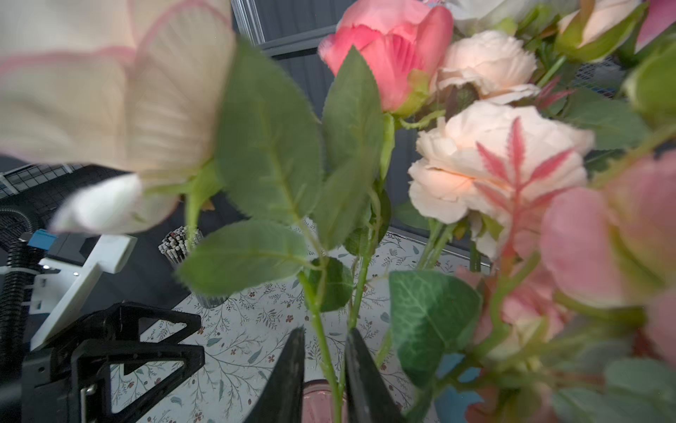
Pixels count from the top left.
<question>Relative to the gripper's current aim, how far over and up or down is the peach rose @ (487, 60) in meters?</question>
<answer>right 0.085 meters / up 0.097 meters</answer>
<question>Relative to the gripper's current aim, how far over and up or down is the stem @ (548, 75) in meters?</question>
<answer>right 0.125 meters / up 0.090 meters</answer>
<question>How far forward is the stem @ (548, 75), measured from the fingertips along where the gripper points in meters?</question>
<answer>0.091 meters</answer>
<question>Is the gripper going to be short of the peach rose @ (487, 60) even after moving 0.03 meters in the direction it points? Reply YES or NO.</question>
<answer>YES</answer>
